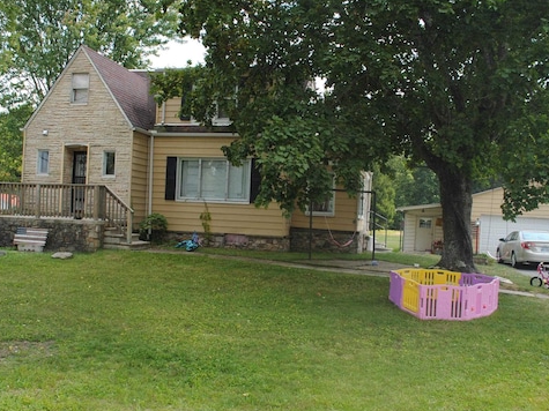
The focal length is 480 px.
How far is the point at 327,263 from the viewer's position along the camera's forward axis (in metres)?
13.4

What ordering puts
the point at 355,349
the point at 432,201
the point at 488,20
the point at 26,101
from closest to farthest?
the point at 355,349
the point at 488,20
the point at 26,101
the point at 432,201

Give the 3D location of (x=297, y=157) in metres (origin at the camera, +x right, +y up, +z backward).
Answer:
(0.37, 0.78, -7.90)

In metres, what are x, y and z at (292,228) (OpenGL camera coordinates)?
(0.62, -0.77, -16.37)

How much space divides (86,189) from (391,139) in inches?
353

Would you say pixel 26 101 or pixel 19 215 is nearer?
pixel 19 215

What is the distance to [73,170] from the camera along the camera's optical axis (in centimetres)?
1681

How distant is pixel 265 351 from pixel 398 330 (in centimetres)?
228

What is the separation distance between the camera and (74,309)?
7.40m

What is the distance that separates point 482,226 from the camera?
81.0 feet

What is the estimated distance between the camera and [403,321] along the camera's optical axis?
24.6 ft

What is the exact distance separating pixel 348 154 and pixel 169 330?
15.7 ft

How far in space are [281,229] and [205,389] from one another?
11.1m

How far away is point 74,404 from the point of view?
4.00 meters

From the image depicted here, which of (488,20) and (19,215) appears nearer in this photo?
(488,20)

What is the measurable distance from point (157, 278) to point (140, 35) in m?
19.9

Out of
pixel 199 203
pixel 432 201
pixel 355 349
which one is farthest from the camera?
pixel 432 201

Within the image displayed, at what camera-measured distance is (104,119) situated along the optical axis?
15.9m

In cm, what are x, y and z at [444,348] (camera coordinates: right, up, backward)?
(220, -186, -625)

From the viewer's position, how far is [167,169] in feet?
53.3

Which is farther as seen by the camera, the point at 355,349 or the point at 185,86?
the point at 185,86

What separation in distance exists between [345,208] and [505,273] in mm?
5311

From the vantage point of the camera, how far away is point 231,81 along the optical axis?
34.9 ft
